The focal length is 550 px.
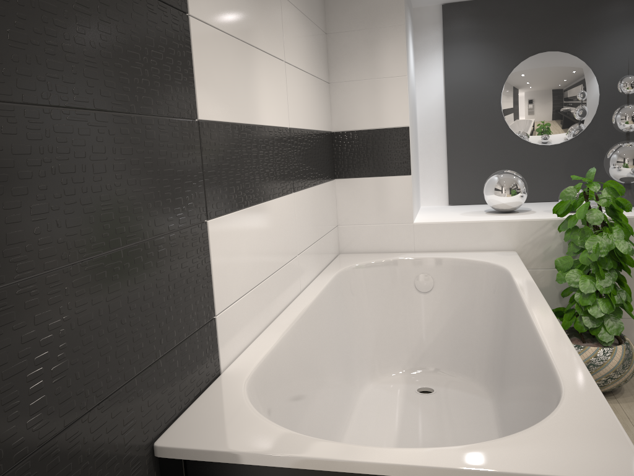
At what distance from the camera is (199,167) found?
1513 millimetres

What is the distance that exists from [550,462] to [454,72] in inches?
125

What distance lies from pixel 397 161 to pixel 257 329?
1.60 m

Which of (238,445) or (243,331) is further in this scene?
(243,331)

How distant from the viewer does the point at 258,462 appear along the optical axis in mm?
1161

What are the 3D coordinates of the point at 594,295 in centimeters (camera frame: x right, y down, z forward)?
(134, 36, 265)

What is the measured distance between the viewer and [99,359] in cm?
106

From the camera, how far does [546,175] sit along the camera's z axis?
376 centimetres

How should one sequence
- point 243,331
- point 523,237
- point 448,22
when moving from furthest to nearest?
1. point 448,22
2. point 523,237
3. point 243,331

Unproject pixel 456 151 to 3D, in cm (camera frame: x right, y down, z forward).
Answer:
(99, -48, 388)

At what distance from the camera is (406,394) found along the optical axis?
2812 millimetres

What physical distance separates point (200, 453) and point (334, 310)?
4.93ft

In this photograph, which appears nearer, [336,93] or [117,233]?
[117,233]

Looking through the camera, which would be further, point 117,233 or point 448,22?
point 448,22

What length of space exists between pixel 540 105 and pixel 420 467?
3.15 meters

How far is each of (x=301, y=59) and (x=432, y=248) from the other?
4.35 ft

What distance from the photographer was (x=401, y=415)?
2589 mm

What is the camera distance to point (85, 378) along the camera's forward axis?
1.02 m

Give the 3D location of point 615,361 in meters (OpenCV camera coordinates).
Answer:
(1.43, 0.67, 2.62)

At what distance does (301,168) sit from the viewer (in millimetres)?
2541

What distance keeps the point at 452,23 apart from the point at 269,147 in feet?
7.46

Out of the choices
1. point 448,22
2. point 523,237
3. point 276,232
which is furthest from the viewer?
point 448,22

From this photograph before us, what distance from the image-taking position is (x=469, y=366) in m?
2.93
